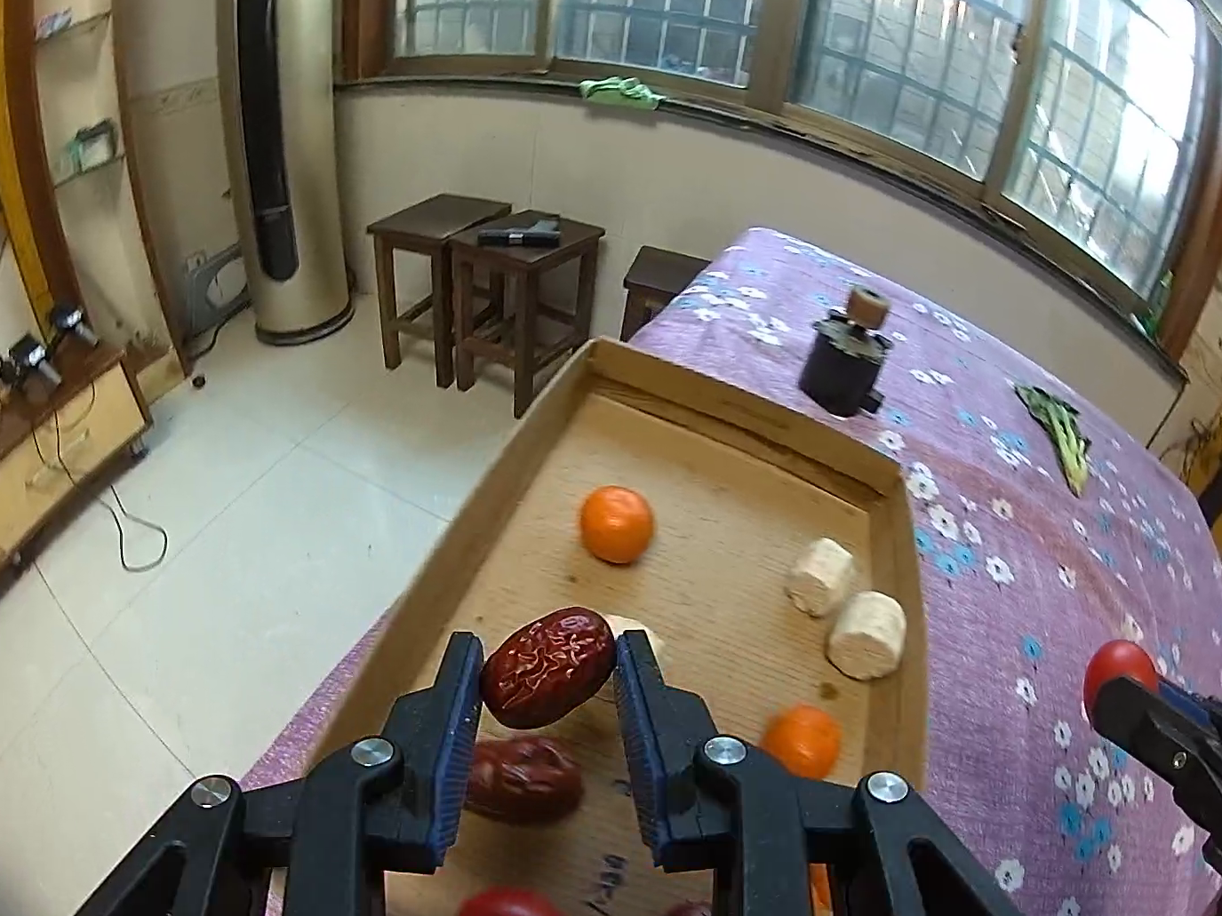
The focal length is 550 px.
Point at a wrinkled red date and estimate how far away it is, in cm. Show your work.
Location: (551, 663)
Endpoints: (489, 708), (608, 626)
Apparent size = √((608 − 489)² + (708 − 626)²) = 145 px
Actual size ≈ 3.1 cm
Distance = focal length × actual size ÷ apparent size = 550 × 3.1 ÷ 145 = 11.8 cm
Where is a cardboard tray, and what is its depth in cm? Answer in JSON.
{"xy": [743, 479], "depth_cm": 29.4}
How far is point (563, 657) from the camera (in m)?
0.110
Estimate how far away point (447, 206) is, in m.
1.398
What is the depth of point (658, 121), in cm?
110.0
